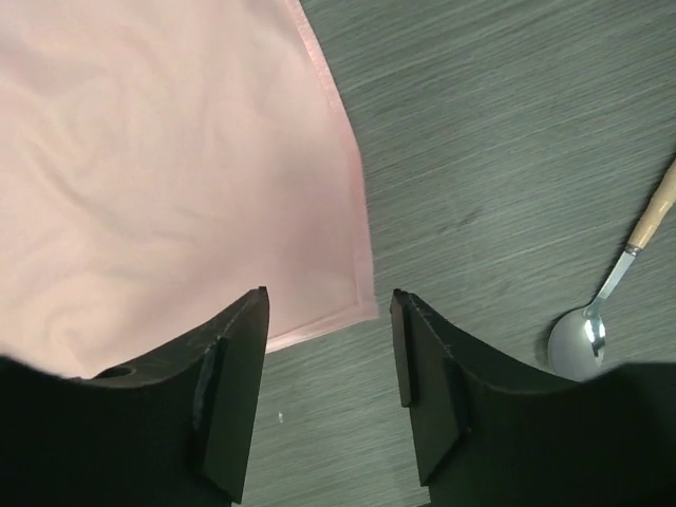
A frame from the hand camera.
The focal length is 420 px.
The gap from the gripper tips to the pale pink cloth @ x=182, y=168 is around 171 mm.
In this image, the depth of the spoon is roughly 262 mm.
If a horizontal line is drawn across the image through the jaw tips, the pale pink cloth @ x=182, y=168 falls above it.
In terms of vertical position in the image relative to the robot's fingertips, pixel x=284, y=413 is further down.
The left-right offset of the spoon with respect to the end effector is 155 mm to the right.
